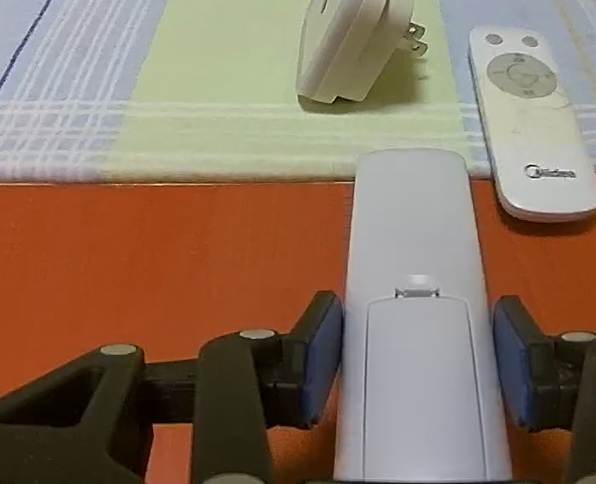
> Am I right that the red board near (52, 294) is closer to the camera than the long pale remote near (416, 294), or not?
No
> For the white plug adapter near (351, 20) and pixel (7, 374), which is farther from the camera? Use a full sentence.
Of the white plug adapter near (351, 20) and pixel (7, 374), the one with the larger depth is the white plug adapter near (351, 20).
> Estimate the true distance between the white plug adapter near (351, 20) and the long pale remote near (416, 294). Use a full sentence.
The white plug adapter near (351, 20) and the long pale remote near (416, 294) are 12.9 cm apart.
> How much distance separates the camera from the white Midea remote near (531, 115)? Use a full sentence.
The camera is separated from the white Midea remote near (531, 115) by 24.8 cm.
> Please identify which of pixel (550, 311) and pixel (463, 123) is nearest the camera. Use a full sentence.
Between pixel (550, 311) and pixel (463, 123), the one that comes first in depth is pixel (550, 311).
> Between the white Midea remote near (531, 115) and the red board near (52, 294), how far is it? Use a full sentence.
Measured in 3D, the distance from the red board near (52, 294) to the white Midea remote near (531, 115) is 20.0 cm.
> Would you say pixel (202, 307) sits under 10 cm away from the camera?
No
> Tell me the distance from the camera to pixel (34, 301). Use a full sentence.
Judging by eye, pixel (34, 301) is 21.7 cm from the camera.
